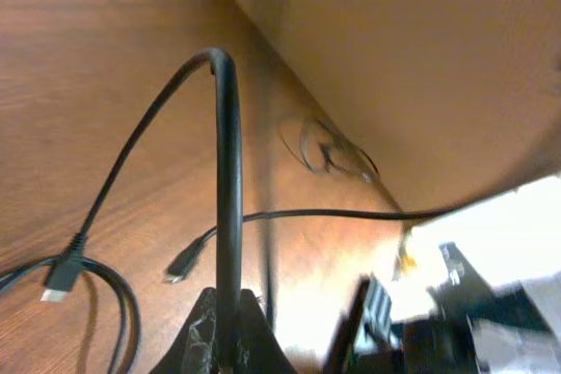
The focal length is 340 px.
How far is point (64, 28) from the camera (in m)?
0.466
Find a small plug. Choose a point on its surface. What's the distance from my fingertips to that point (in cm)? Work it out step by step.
Where the fingertips would meet: at (230, 307), depth ≈ 9.5 cm
Small plug: at (68, 268), depth ≈ 31.3 cm
Forward = object depth − fingertip depth = 31.3 − 9.5 = 21.8 cm
Right of the fingertips ≈ -15.3 cm
Down from the fingertips ≈ 4.2 cm
Total distance = √(forward² + right² + down²) = √(21.8² + (-15.3)² + 4.2²) = 27.0 cm
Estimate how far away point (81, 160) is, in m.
0.380
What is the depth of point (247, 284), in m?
0.439
